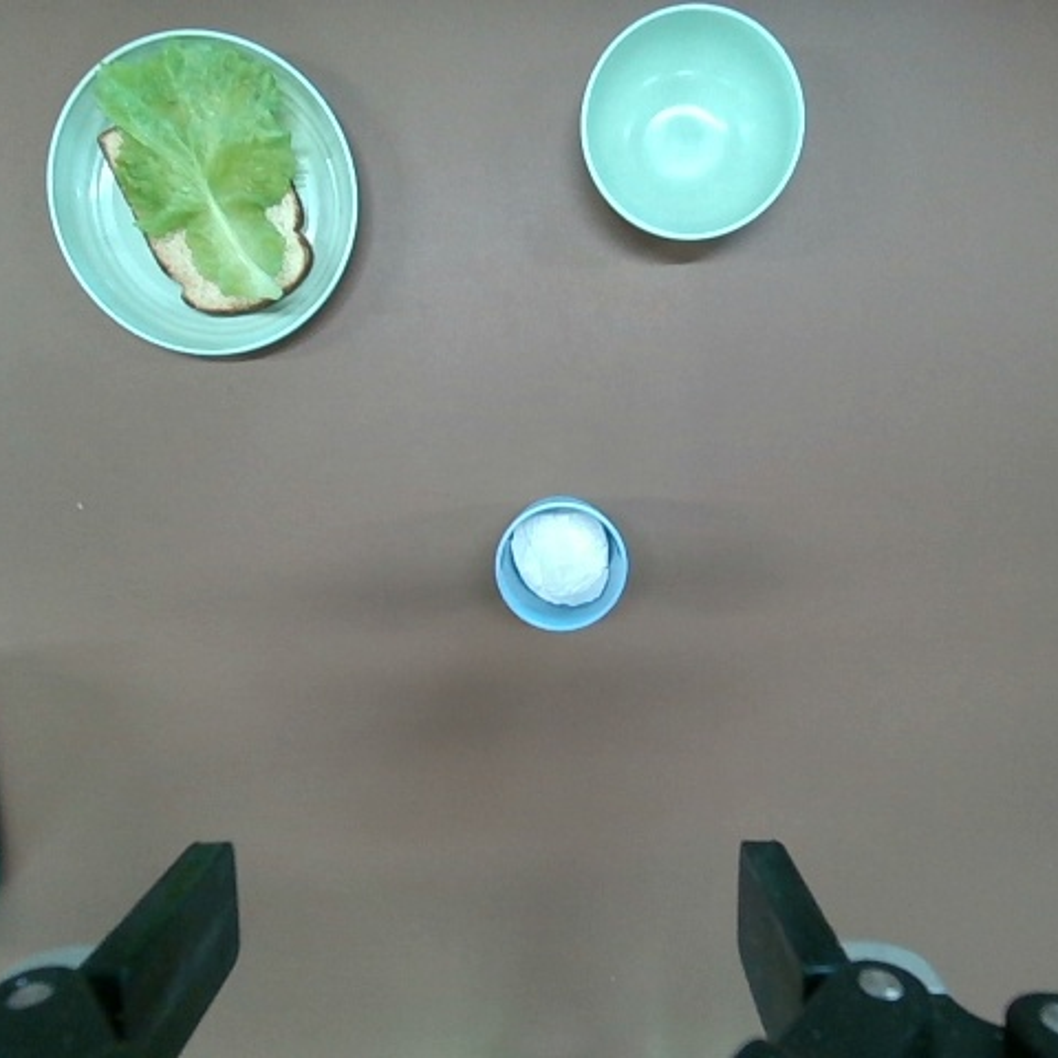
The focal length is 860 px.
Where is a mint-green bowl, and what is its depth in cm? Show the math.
Location: (693, 104)
Edges: (580, 122), (803, 122)
Span in the image = 803 - 580 = 223 px
Actual span ≈ 13.5 cm
Depth = focal length · actual span / span in the image = 860 · 13.5 / 223 = 52.1 cm
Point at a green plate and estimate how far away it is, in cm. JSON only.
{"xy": [113, 265], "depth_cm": 56.7}
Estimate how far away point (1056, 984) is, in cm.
67.7
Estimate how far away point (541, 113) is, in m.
0.561
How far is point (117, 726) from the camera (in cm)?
63.8
